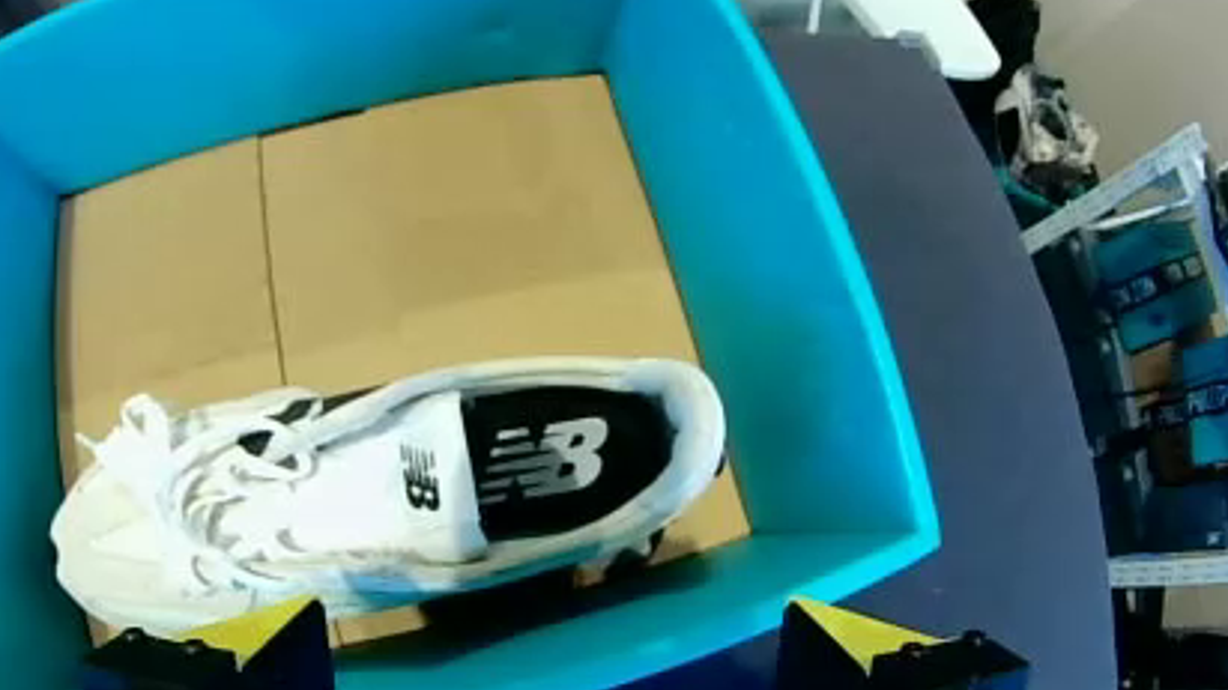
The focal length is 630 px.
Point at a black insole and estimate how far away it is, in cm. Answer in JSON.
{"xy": [563, 452], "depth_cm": 25.8}
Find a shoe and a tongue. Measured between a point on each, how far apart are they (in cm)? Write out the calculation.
Shoe: at (464, 479), depth ≈ 18.7 cm
Tongue: at (389, 494), depth ≈ 19.0 cm
Difference across the image ≈ 2.5 cm
Depth difference = 19.0 - 18.7 = 0.3 cm
Distance = √(difference across the image² + depth difference²) = √(2.5² + 0.3²) = 2.5 cm
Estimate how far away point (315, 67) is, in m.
0.283
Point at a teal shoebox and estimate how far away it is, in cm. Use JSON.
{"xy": [345, 16], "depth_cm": 25.6}
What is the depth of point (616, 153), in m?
0.346
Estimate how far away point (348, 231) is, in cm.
31.4
